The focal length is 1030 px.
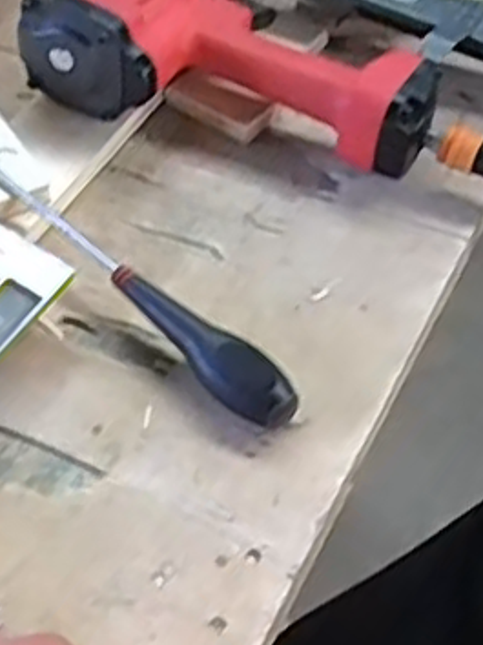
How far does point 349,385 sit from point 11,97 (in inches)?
13.08

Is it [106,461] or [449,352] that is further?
[449,352]

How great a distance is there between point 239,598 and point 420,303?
0.206 metres

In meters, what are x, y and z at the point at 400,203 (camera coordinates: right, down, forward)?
(0.101, -0.076, 0.649)

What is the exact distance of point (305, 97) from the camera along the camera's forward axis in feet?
2.146

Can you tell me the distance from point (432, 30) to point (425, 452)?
0.788 meters

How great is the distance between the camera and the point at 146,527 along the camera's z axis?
49.8 centimetres

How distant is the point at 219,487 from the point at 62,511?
0.077 meters

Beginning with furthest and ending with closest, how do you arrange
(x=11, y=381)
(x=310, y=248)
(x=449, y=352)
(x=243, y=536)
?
(x=449, y=352)
(x=310, y=248)
(x=11, y=381)
(x=243, y=536)

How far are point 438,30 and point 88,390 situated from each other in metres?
0.356

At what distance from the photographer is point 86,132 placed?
68.4cm

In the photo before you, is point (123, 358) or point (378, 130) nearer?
point (123, 358)

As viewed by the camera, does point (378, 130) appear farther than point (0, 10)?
No

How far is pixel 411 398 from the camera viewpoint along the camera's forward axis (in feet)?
4.620

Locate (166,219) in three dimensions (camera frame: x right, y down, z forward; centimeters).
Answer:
(-4.6, -6.4, 64.0)

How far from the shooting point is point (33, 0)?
0.650m

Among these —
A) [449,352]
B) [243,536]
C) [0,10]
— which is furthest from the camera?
[449,352]

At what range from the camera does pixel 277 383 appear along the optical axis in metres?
0.525

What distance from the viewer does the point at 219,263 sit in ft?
2.012

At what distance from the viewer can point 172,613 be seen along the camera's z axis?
0.470 m

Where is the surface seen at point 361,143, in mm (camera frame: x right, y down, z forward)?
(75, -112, 639)

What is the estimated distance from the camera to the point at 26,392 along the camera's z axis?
0.553 meters

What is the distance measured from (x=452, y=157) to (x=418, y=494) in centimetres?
82.8
